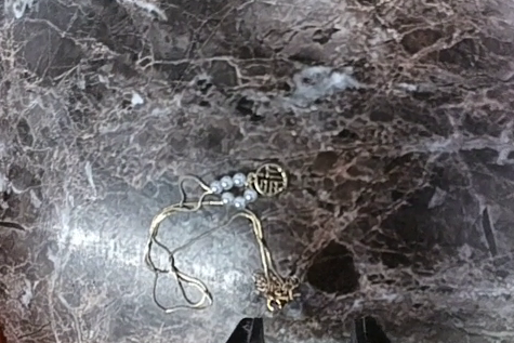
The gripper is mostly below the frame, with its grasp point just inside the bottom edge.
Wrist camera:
- For alignment with the mixed jewelry near column 233, row 193, how should the TCP move sideways and vertically in the tool frame? In inches, please. Roughly is fine.
- 1 inch to the left, 1 inch up.
- How far is the mixed jewelry near column 233, row 193 in front of your fingers, counting only the gripper's forward direction? In inches, please. Roughly is fine.
- 1 inch.
- distance from fingertips to the round charm near column 268, row 180? In inches, please. Roughly is fine.
- 2 inches.
